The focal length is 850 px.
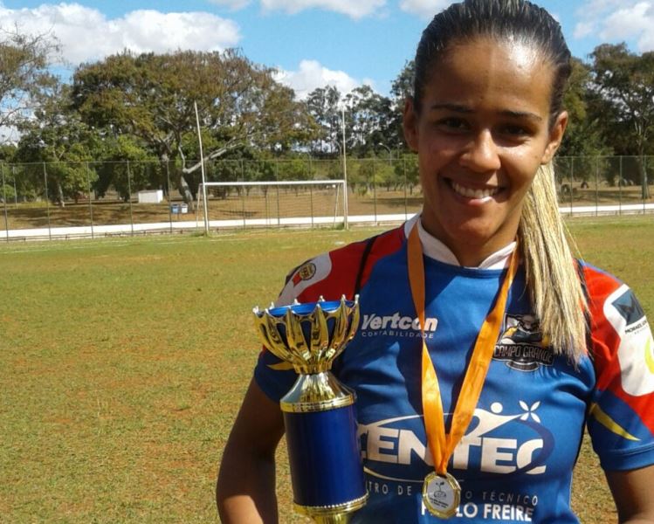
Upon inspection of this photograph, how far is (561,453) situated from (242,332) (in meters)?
8.60

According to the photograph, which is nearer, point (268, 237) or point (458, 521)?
point (458, 521)

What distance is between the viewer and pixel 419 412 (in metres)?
1.61

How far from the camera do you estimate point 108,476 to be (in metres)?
5.25

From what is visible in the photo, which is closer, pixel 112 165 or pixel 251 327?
pixel 251 327

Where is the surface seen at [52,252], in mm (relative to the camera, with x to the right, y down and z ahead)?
(-8435, -282, 26125)

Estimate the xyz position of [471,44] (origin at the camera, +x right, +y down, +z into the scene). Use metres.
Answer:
(0.27, -0.40, 1.56)

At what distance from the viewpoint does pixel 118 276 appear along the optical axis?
1714cm

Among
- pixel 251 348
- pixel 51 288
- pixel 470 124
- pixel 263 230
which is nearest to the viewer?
pixel 470 124

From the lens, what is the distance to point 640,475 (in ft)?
5.22

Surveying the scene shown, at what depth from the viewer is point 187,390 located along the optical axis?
726cm

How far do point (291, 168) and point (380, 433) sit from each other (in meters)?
47.2

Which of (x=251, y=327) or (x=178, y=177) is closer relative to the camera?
(x=251, y=327)

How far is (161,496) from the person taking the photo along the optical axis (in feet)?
16.0

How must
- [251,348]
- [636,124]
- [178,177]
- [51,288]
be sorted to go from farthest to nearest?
[636,124] → [178,177] → [51,288] → [251,348]

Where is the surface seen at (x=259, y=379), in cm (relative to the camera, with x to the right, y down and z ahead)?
(-14, 24, 173)

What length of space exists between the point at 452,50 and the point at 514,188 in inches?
11.2

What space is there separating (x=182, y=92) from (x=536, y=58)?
1891 inches

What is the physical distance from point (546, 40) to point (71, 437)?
17.3 feet

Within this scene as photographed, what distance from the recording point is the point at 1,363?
8734 millimetres

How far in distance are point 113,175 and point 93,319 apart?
3236 centimetres

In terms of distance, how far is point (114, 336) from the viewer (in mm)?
10086

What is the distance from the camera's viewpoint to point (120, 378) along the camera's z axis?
787 centimetres
